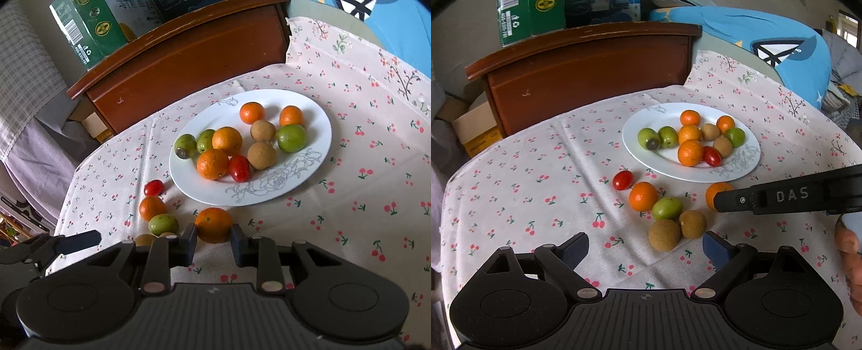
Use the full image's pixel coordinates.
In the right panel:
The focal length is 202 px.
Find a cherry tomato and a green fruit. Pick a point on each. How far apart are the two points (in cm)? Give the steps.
Cherry tomato: pixel (622, 179), depth ~ 21.6 cm
Green fruit: pixel (667, 208), depth ~ 18.2 cm
Offset across the image ~ 5.2 cm
Depth offset = 21.6 - 18.2 = 3.4 cm
Straight-line distance = sqrt(offset across the image**2 + depth offset**2) = sqrt(5.2**2 + 3.4**2) = 6.2 cm
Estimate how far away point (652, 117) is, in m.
0.320
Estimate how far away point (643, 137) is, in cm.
24.3
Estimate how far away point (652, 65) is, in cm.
38.5
